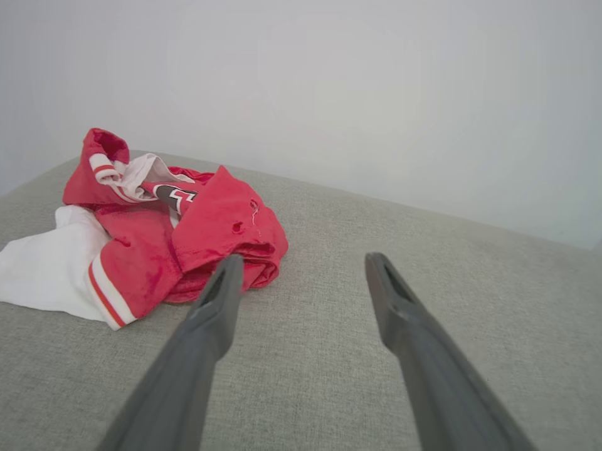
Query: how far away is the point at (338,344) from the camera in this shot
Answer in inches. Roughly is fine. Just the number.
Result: 9
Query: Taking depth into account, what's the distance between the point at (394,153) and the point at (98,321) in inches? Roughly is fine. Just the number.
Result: 21
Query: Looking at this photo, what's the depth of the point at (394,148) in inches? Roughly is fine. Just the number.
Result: 23
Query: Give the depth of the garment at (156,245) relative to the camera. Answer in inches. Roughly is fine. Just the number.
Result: 9
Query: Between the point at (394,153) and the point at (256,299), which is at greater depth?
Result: point at (394,153)
